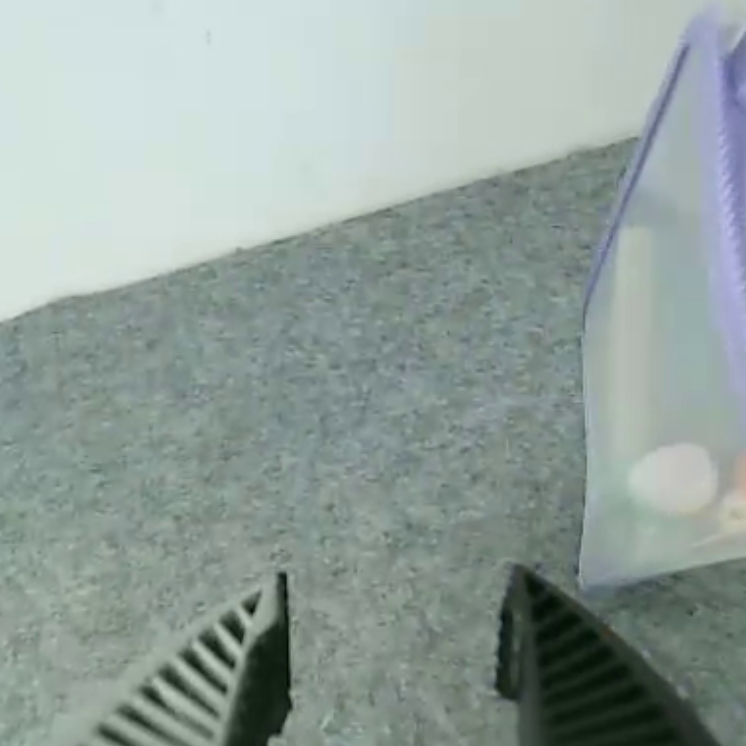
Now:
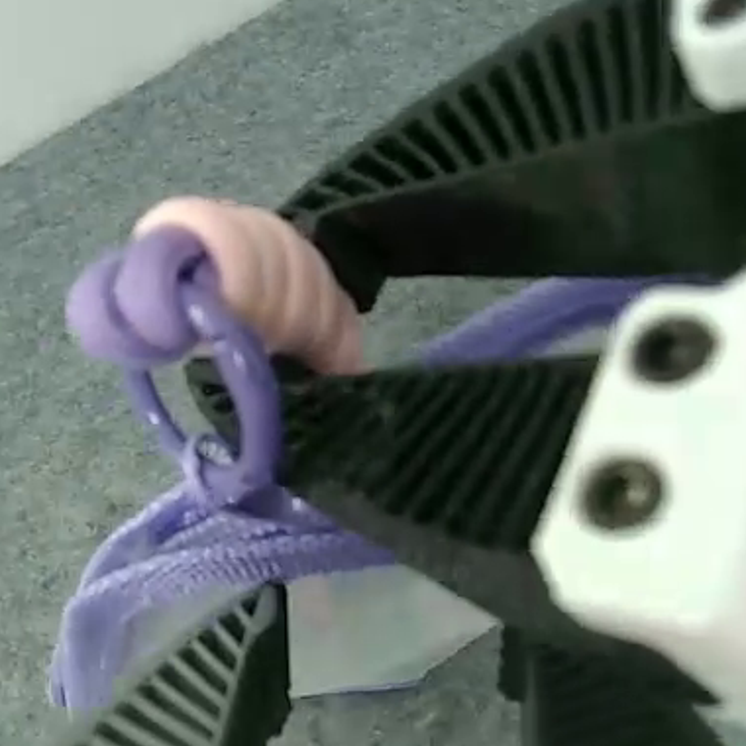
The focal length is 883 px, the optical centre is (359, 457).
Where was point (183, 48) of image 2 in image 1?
[568, 146]
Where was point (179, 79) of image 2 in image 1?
[557, 172]
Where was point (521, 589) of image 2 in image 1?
on the gripper
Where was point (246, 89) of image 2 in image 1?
[617, 195]
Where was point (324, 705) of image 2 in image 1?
out of view
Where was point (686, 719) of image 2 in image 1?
on the gripper
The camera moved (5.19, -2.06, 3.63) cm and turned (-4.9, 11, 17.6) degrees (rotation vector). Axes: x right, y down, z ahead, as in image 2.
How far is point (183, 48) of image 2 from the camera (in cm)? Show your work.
In image 1: (568, 146)
Lens distortion: small
Without the rotation = (568, 146) rotated by (4.9, -11, -17.6) degrees = (285, 41)
Disparity in x = 285 - 183 = 102 px
Pixels from centre = 285 - 359 = -74 px
Depth = (focal length · move right - pixels from centre · move ahead) / disparity = (883 · 5.19 - (-74) · 3.63) / 102 = (4582.77 - (-268.62)) / 102 = 4851.39 / 102 = 47.6 cm
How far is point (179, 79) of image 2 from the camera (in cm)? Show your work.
In image 1: (557, 172)
Lens distortion: small
Without the rotation = (557, 172) rotated by (4.9, -11, -17.6) degrees = (282, 70)
Disparity in x = 282 - 179 = 103 px
Pixels from centre = 282 - 359 = -77 px
Depth = (focal length · move right - pixels from centre · move ahead) / disparity = (883 · 5.19 - (-77) · 3.63) / 103 = (4582.77 - (-279.51)) / 103 = 4862.28 / 103 = 47.2 cm
